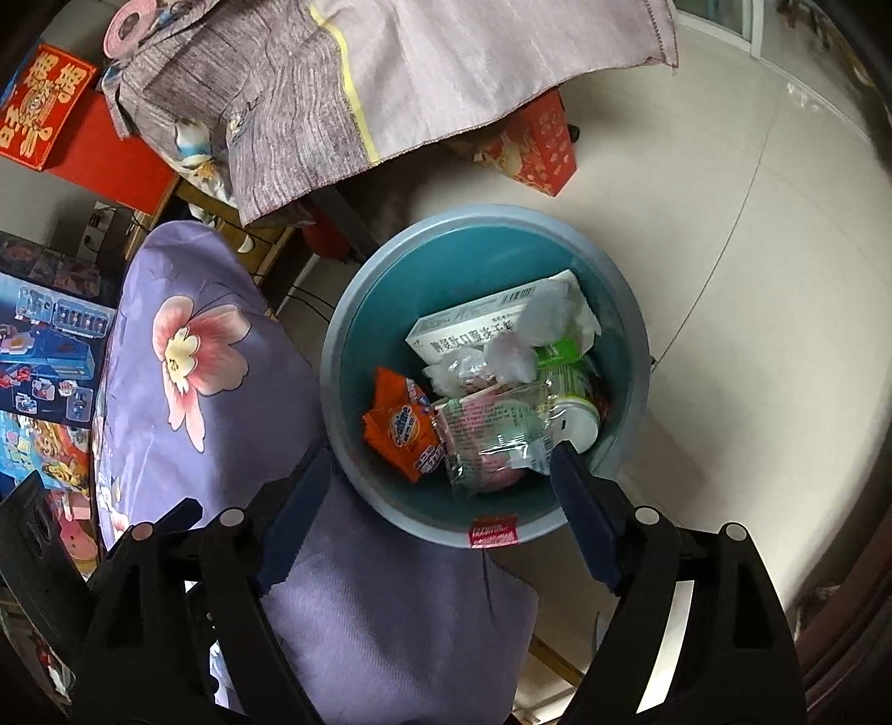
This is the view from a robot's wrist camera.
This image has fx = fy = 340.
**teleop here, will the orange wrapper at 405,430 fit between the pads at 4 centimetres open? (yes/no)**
no

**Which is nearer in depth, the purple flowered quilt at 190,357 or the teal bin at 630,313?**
the teal bin

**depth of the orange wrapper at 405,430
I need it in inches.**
10.0 inches

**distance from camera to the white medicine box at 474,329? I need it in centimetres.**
27.6 centimetres

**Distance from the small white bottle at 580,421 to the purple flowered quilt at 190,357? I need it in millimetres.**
318 millimetres

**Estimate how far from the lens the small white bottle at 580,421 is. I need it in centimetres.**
22.9 centimetres

